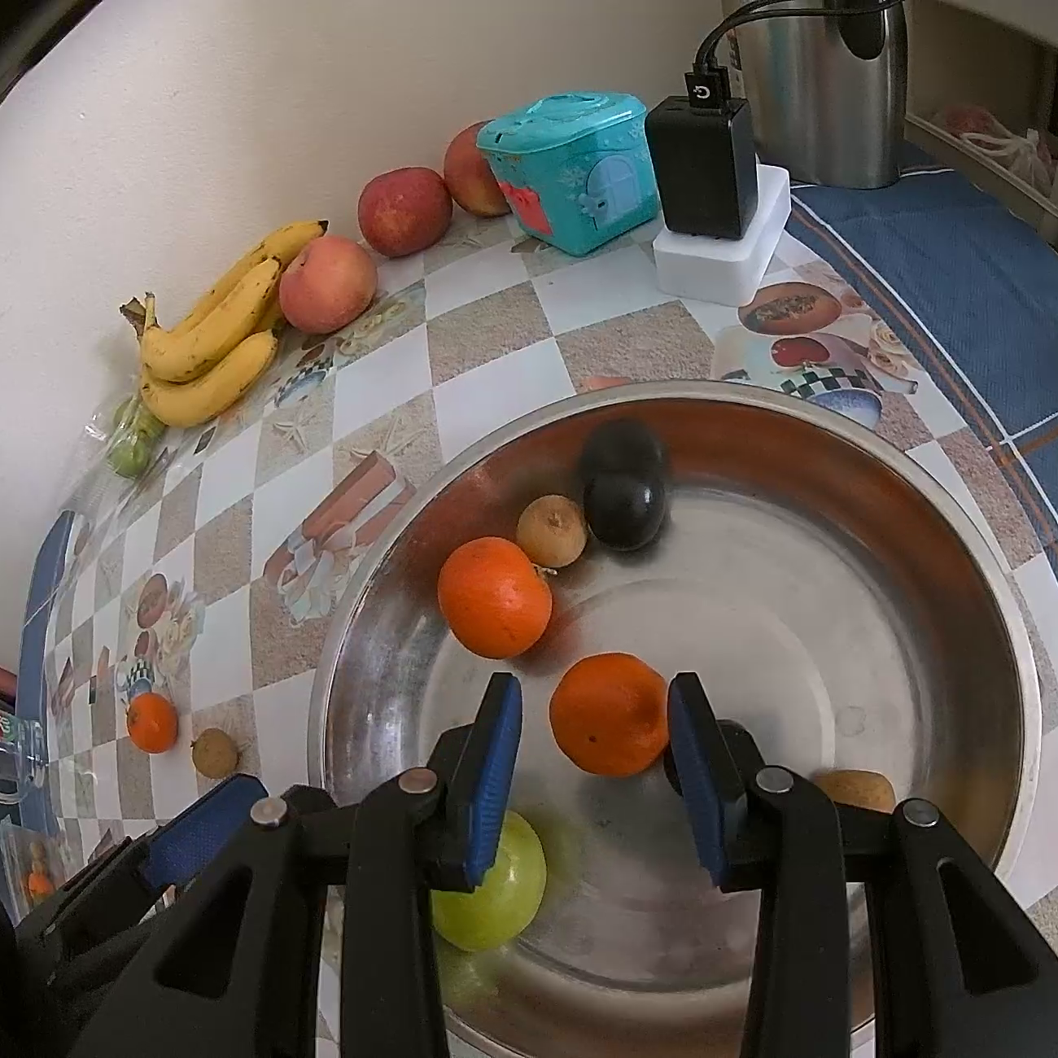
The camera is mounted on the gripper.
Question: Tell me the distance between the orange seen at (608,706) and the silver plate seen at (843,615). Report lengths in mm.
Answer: Around 84 millimeters, point to point.

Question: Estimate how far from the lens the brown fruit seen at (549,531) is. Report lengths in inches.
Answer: I'd say 6.5 inches.

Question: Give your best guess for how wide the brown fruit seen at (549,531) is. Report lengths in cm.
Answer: 2.4 centimeters wide.

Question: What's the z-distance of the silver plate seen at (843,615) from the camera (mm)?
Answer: About 150 millimeters from the camera.

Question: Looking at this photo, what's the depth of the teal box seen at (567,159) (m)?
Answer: Looks like 0.192 meters.

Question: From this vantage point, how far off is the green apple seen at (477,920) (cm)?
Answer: Its depth is about 11.6 centimeters.

